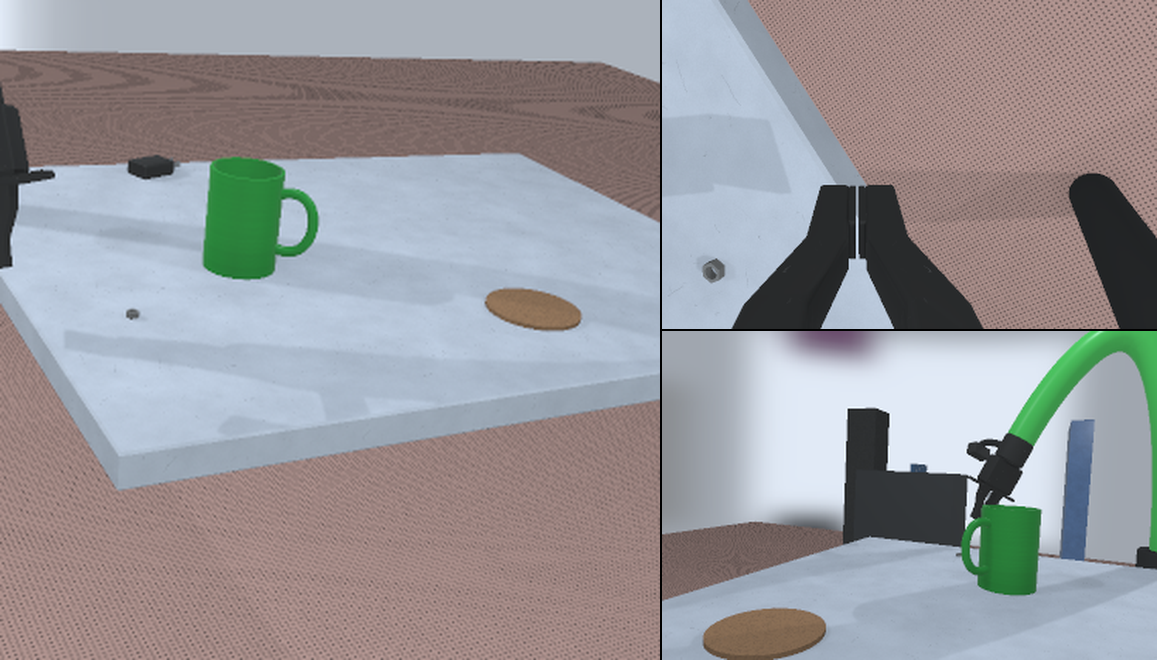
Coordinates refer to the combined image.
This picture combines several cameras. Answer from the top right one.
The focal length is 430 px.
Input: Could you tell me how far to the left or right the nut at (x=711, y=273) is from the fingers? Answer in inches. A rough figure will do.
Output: left: 3
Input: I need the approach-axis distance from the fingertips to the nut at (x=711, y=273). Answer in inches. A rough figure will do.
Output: 2
